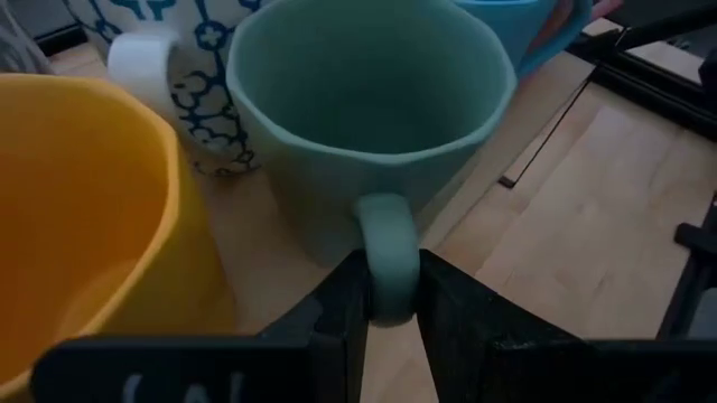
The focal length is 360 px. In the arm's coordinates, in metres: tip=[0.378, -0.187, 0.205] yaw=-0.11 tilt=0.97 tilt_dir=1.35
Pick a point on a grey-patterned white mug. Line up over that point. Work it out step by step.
Grey-patterned white mug: at (24, 59)
Going straight down, the gripper lands at: (394, 267)
Error right in the image ≈ -0.121 m
Error up in the image ≈ 0.057 m
Image right, in the arm's axes = (cos(yaw), sin(yaw)) = (cos(-0.11), sin(-0.11)) = (0.994, -0.110)
Image up, in the arm's axes = (-sin(yaw), cos(yaw)) = (0.110, 0.994)
Move = error right × image right + error up × image up = -0.121 × (0.994, -0.110) + 0.057 × (0.110, 0.994) = (-0.114, 0.070) m
Target = tip + move = (0.378, -0.187) + (-0.114, 0.070) = (0.264, -0.117) m
Length of the move = √((-0.114)² + 0.070²) = 0.134 m
Lined up before moving (within 0.02 m)? 0.134 ≥ 0.02, so no
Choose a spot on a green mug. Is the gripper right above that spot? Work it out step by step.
Green mug: at (372, 80)
Going straight down, the gripper lands at: (394, 267)
Error right in the image ≈ -0.005 m
Error up in the image ≈ 0.083 m
Image right, in the arm's axes = (cos(yaw), sin(yaw)) = (cos(-0.11), sin(-0.11)) = (0.994, -0.110)
Image up, in the arm's axes = (-sin(yaw), cos(yaw)) = (0.110, 0.994)
Move = error right × image right + error up × image up = -0.005 × (0.994, -0.110) + 0.083 × (0.110, 0.994) = (0.004, 0.083) m
Target = tip + move = (0.378, -0.187) + (0.004, 0.083) = (0.382, -0.104) m
Length of the move = √(0.004² + 0.083²) = 0.083 m
Lined up (within 0.02 m)? 0.083 ≥ 0.02, so no
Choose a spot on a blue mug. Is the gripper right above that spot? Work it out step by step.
Blue mug: at (517, 17)
Going straight down, the gripper lands at: (394, 267)
Error right in the image ≈ 0.056 m
Error up in the image ≈ 0.111 m
Image right, in the arm's axes = (cos(yaw), sin(yaw)) = (cos(-0.11), sin(-0.11)) = (0.994, -0.110)
Image up, in the arm's axes = (-sin(yaw), cos(yaw)) = (0.110, 0.994)
Move = error right × image right + error up × image up = 0.056 × (0.994, -0.110) + 0.111 × (0.110, 0.994) = (0.068, 0.104) m
Target = tip + move = (0.378, -0.187) + (0.068, 0.104) = (0.446, -0.083) m
Length of the move = √(0.068² + 0.104²) = 0.124 m
Lined up (within 0.02 m)? 0.124 ≥ 0.02, so no
